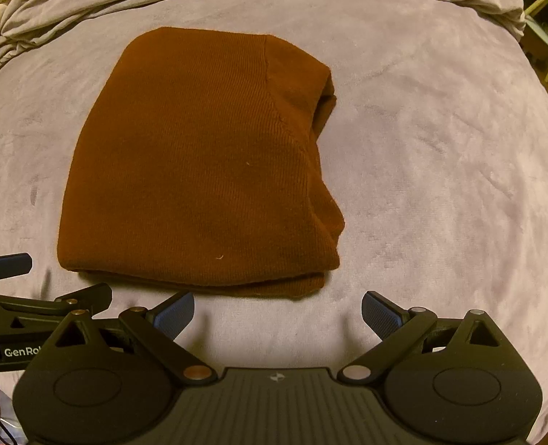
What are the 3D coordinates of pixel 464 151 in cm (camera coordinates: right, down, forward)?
(20.4, -7.8, 23.0)

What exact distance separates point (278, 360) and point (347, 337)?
57mm

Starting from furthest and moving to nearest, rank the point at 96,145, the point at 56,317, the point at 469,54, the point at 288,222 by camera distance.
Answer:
the point at 469,54, the point at 96,145, the point at 288,222, the point at 56,317

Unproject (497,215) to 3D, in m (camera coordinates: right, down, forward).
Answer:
(0.231, -0.010, 0.208)

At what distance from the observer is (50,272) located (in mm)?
211

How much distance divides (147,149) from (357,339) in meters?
0.214

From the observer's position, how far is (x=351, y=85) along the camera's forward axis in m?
0.253

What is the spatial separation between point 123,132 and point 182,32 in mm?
122

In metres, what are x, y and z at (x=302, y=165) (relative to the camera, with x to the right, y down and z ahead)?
(0.017, -0.034, 0.159)

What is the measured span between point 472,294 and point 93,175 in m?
0.341

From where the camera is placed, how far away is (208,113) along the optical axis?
17.8 centimetres

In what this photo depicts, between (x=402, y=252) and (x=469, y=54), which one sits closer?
(x=402, y=252)

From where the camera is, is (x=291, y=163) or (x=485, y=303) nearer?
(x=291, y=163)

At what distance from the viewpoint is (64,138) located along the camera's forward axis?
0.845ft

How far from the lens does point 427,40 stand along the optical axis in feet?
0.887

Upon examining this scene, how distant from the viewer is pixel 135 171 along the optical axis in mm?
174

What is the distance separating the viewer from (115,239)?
0.168 metres

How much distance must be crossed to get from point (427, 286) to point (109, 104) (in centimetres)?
31.7

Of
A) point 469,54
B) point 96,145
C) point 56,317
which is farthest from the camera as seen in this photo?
point 469,54

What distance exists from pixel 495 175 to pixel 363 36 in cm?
23.3

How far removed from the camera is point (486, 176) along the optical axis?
222 millimetres

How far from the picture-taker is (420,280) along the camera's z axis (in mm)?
200

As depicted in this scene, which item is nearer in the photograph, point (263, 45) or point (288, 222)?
point (288, 222)
